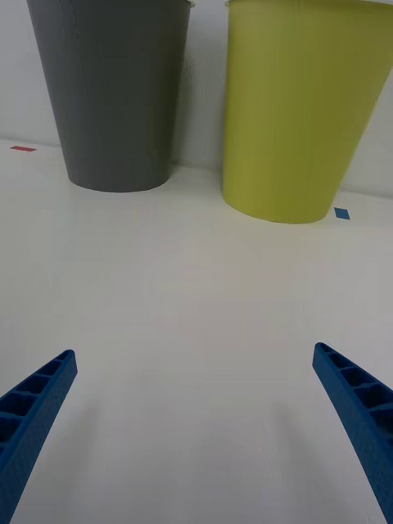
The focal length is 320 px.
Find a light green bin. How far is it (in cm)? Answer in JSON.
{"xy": [303, 106], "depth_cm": 33.3}
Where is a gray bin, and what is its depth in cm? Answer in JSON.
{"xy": [115, 90], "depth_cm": 37.5}
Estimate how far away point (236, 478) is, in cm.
16.1
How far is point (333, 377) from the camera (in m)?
0.130
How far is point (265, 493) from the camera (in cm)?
15.7
